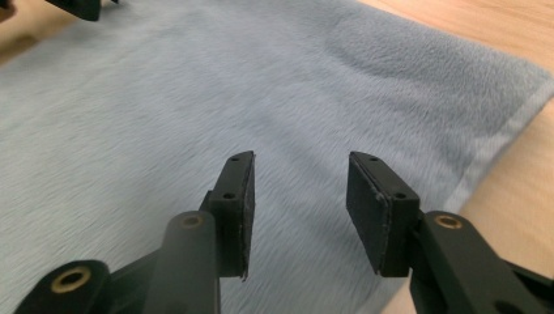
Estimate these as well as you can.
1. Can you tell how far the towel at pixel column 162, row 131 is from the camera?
7.7 in
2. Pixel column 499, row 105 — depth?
6.0 in
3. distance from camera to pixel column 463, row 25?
7.7 in
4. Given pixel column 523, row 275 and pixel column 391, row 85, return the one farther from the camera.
Pixel column 391, row 85
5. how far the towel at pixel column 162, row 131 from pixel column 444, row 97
7.1 in
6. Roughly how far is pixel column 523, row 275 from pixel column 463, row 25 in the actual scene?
7.7 in
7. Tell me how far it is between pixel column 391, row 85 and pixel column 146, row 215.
6.6 in
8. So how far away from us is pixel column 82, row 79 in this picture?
9.3 in
